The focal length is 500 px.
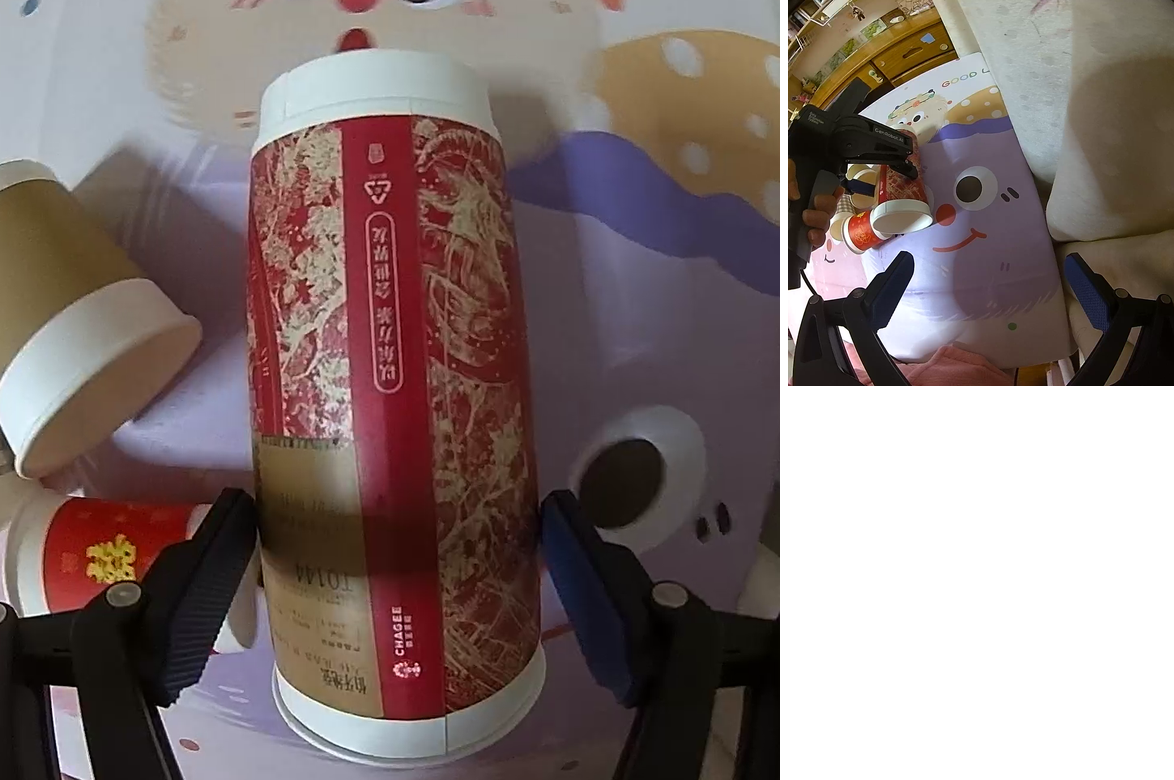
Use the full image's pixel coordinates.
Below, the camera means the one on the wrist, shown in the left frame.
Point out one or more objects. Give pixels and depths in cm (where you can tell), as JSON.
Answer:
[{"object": "small red cup", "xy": [113, 550], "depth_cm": 13.4}, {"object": "brown cup", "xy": [56, 308]}]

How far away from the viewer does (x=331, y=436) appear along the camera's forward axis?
0.108 meters

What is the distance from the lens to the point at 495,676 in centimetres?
10.8

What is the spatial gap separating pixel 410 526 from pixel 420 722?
52 millimetres

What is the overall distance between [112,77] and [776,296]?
1.067ft

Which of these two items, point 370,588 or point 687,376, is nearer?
point 370,588

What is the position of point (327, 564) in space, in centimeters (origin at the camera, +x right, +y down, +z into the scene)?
(-1.5, 4.0, 11.0)

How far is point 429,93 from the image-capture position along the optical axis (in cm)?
10.3

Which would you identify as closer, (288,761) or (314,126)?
(314,126)

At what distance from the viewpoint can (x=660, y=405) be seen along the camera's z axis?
0.203 m

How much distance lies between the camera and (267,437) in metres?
0.117

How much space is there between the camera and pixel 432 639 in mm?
104

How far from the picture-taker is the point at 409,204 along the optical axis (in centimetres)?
10.5

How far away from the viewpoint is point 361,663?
0.348ft

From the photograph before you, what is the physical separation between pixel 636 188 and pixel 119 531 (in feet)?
0.764

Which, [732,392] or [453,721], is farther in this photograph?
[732,392]

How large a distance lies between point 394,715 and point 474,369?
8.7 cm

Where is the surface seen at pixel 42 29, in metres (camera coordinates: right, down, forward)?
(-0.166, -0.165, 0.142)
